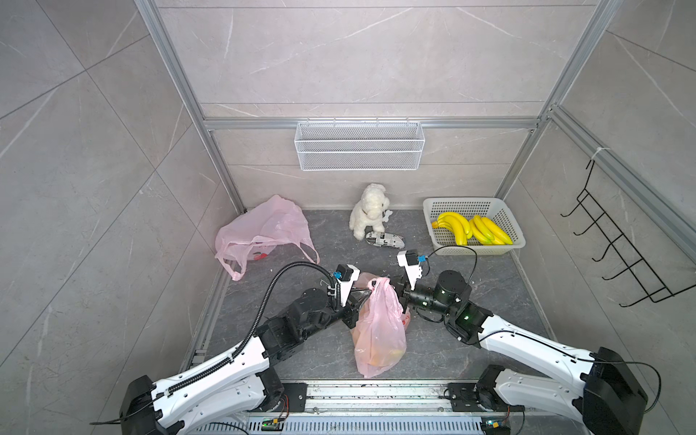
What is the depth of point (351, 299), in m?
0.62
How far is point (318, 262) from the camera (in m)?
1.04
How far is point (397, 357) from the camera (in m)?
0.73
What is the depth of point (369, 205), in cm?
98.3
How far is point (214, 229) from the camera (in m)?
1.04
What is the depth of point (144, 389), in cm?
42.4
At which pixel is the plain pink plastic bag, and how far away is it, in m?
(252, 232), 1.025 m
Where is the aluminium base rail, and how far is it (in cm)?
(296, 405), 74.0 cm
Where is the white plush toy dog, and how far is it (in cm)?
(369, 211), 99.4 cm
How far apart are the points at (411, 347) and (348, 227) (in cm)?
54.0
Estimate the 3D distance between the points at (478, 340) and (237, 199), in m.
1.09
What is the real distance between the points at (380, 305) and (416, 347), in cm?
29.3
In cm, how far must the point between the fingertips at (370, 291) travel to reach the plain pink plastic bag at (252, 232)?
56.7
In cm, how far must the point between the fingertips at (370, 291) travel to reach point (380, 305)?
5.0
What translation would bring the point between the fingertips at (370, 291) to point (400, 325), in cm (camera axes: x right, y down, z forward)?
8.0, 9.1, 0.0
